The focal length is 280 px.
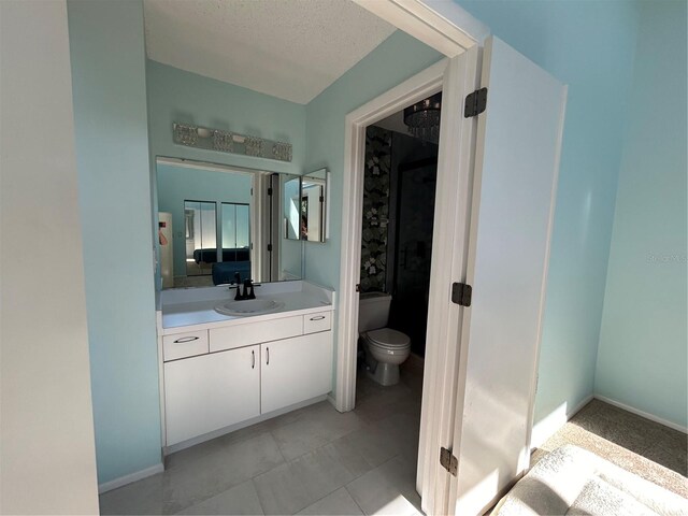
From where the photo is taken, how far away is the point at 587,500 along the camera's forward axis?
128 cm

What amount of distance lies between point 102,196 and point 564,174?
2403mm

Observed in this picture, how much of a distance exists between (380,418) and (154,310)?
1.65 m

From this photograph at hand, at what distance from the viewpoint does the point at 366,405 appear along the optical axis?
2.21 metres

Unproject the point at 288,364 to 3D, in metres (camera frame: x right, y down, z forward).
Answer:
(-0.39, 0.75, 1.96)

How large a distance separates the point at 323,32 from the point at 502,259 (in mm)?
1554

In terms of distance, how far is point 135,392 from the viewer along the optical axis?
4.76ft

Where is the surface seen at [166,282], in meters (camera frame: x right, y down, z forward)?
(-1.26, 0.17, 1.99)

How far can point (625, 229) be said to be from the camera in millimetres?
2119

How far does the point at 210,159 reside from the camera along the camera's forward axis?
2.06m

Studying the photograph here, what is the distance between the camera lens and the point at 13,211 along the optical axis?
354mm

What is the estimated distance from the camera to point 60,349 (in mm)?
411

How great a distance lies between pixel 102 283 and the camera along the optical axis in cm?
131

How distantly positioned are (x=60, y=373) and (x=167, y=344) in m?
1.28

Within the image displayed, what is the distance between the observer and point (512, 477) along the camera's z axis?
59.2 inches

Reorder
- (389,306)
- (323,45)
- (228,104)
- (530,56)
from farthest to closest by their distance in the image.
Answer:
1. (389,306)
2. (228,104)
3. (323,45)
4. (530,56)

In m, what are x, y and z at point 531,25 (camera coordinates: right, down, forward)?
(0.87, -1.08, 1.30)

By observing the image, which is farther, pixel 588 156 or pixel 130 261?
pixel 588 156

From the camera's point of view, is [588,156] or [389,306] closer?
[588,156]

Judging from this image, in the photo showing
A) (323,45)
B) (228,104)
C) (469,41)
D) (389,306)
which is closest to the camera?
(469,41)

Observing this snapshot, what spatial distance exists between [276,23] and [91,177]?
1.22 metres

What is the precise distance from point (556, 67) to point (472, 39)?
0.77 meters

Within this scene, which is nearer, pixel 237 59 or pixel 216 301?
pixel 237 59
